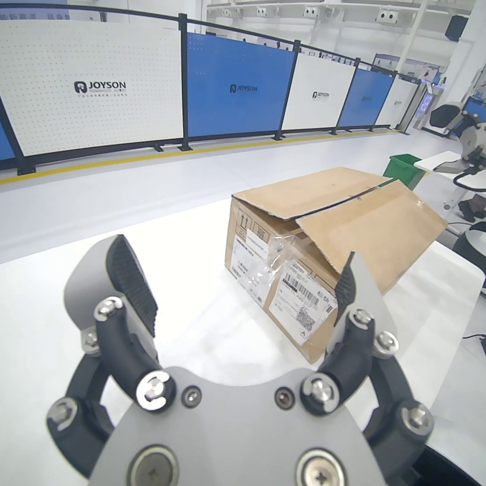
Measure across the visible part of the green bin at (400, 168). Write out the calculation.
Physical size: about 29.6 cm
Opposite edges: (390, 161), (422, 177)
Size in the image = sqrt((422 - 390)^2 + (177 - 161)^2) = 36 px
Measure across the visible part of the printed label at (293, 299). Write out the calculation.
Physical size: about 7.5 cm
Opposite edges: (278, 284), (320, 324)
Size in the image = sqrt((320 - 278)^2 + (324 - 284)^2) = 58 px
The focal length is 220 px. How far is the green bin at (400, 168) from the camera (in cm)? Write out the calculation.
Depth = focal length * physical size / size in the image = 220 * 29.6 / 36 = 180.9 cm
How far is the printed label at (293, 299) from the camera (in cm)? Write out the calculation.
Depth = focal length * physical size / size in the image = 220 * 7.5 / 58 = 28.4 cm
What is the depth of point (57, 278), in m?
0.379
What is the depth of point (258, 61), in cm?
225.8
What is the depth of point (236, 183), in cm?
201.9
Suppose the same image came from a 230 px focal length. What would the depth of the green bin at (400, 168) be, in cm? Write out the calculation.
Depth = focal length * physical size / size in the image = 230 * 29.6 / 36 = 189.1 cm
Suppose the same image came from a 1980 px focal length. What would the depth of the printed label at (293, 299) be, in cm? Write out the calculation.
Depth = focal length * physical size / size in the image = 1980 * 7.5 / 58 = 256.0 cm
